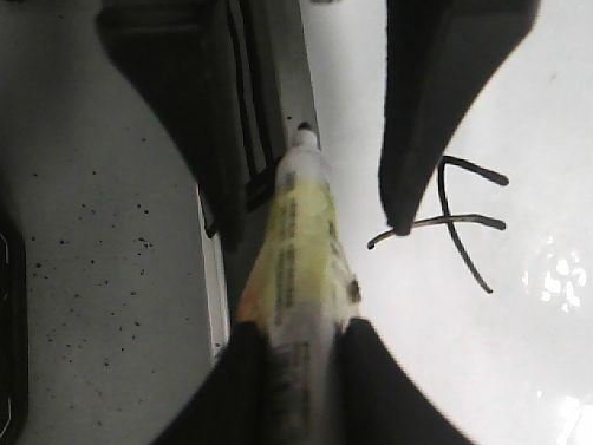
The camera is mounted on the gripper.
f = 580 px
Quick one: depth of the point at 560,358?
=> About 9.8 in
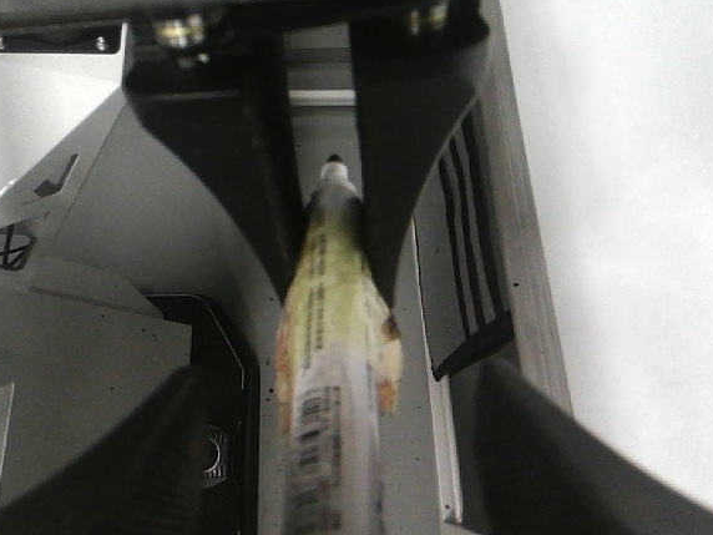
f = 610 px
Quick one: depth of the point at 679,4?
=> About 10.4 in
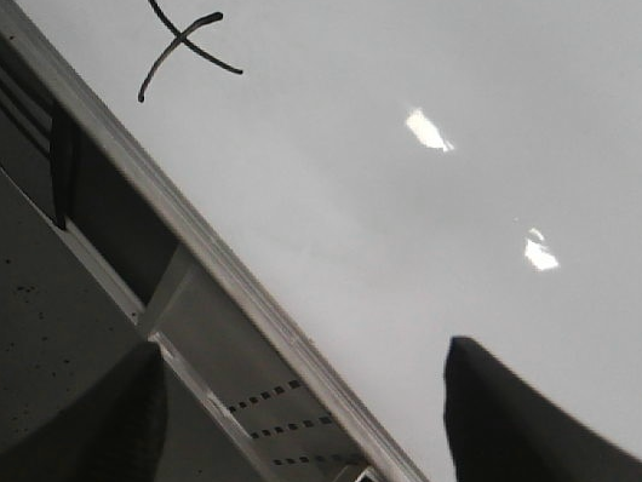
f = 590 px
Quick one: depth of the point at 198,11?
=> About 12.3 in
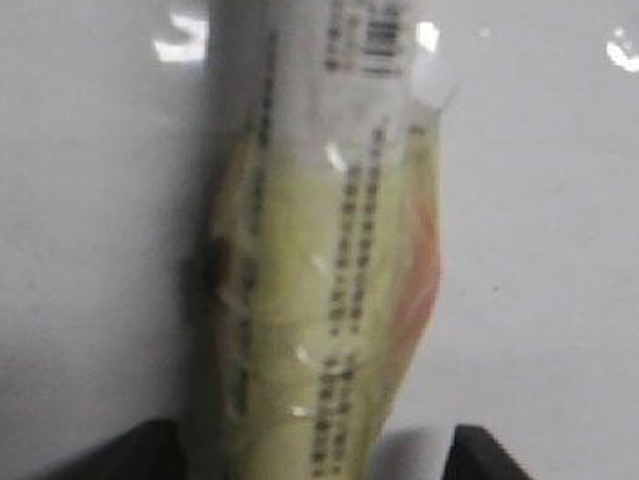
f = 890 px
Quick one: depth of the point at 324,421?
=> About 3.7 in
